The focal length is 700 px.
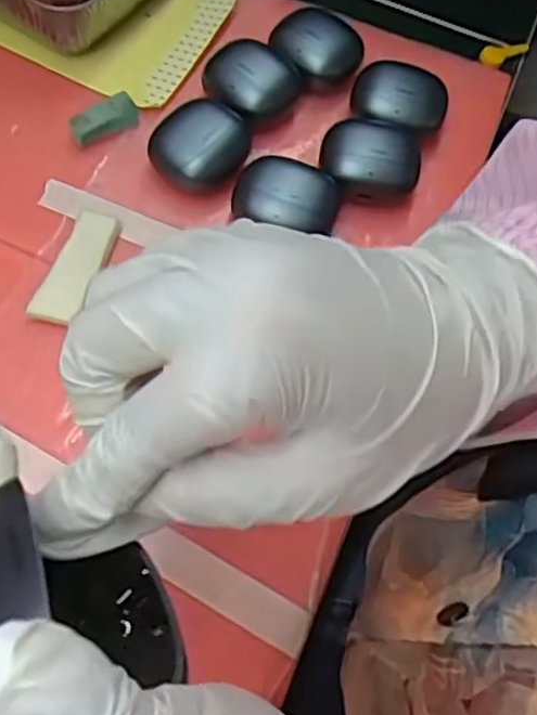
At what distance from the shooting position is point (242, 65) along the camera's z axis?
1.328 ft

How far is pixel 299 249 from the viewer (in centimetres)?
18.2

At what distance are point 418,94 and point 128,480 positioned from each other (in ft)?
1.10

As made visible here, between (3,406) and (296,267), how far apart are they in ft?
0.70

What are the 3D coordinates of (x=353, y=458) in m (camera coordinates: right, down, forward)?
(0.020, 0.024, 0.175)

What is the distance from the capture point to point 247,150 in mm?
408

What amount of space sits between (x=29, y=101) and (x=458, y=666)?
36.9 centimetres

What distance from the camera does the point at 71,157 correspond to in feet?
1.30

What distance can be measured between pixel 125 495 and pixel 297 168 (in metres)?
0.26

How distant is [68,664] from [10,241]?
0.948 feet

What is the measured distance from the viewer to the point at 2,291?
35.9 centimetres

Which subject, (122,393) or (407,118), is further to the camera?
(407,118)

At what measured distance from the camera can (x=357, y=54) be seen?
1.440ft

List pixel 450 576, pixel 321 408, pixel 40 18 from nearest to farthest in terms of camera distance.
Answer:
pixel 321 408, pixel 450 576, pixel 40 18

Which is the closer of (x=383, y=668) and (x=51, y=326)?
(x=383, y=668)

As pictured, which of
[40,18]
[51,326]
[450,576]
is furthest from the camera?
[40,18]

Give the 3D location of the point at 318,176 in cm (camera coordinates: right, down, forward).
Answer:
(2.7, -10.0, 38.6)

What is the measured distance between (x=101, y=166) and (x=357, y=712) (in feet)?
0.99

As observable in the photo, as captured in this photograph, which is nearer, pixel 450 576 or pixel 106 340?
pixel 106 340

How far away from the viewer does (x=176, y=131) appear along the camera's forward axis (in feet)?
1.27

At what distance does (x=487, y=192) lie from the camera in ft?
0.91

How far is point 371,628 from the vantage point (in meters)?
0.29

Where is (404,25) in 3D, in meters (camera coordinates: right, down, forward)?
(0.100, -0.246, 0.516)
